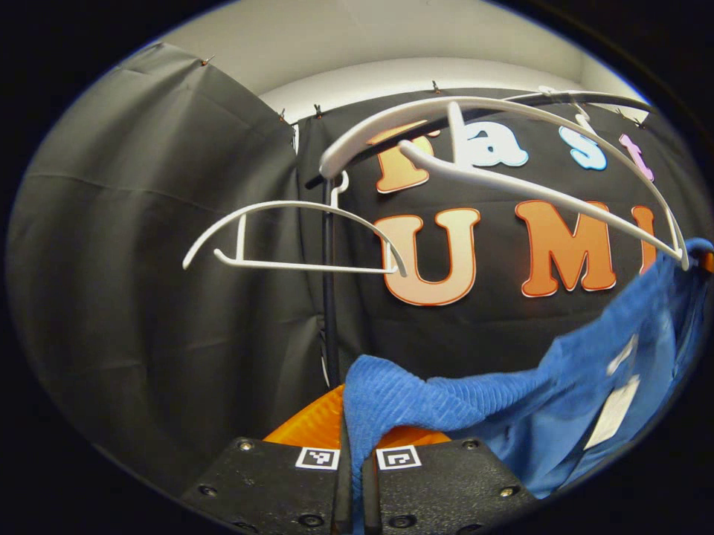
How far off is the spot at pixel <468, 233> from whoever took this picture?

I'd say 597 mm.

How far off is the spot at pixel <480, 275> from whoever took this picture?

I'd say 592 mm.

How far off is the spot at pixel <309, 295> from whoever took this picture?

I'd say 820 mm.

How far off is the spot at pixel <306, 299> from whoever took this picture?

I'd say 802 mm.

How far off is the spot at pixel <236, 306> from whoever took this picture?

I'd say 528 mm.

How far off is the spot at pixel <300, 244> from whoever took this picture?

I'd say 821 mm.

